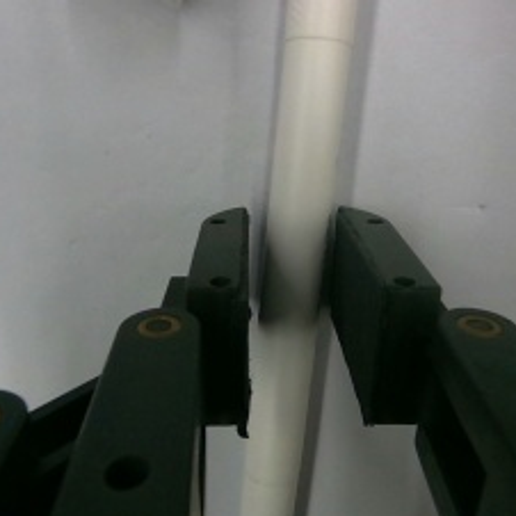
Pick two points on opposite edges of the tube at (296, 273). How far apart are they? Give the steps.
Real size ≈ 1.1 cm
Endpoints: (265, 270), (320, 276)
Apparent size = √((320 - 265)² + (276 - 270)²) = 55 px
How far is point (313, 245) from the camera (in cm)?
9.5
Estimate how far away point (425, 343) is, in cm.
7.5
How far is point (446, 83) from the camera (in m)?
0.097
